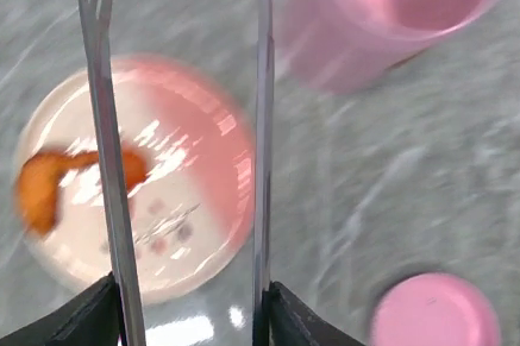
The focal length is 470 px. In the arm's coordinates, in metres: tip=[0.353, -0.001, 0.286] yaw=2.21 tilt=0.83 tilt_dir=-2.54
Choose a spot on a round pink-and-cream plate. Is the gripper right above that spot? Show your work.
Round pink-and-cream plate: at (189, 243)
Going straight down, the gripper lands at: (193, 239)
Gap right in the picture ≈ -0.003 m
Gap up in the picture ≈ -0.004 m
Picture right, in the arm's axes = (cos(yaw), sin(yaw)) = (cos(2.21), sin(2.21)) = (-0.597, 0.803)
Picture up, in the arm's axes = (-sin(yaw), cos(yaw)) = (-0.803, -0.597)
Move = gap right · picture right + gap up · picture up = -0.003 · (-0.597, 0.803) + (-0.004) · (-0.803, -0.597) = (0.005, 0.000) m
Target = tip + move = (0.353, -0.001) + (0.005, 0.000) = (0.358, -0.001) m
Distance to move = √(0.005² + 0.000²) = 0.005 m
Lined up (within 0.02 m)? 0.005 < 0.02, so yes
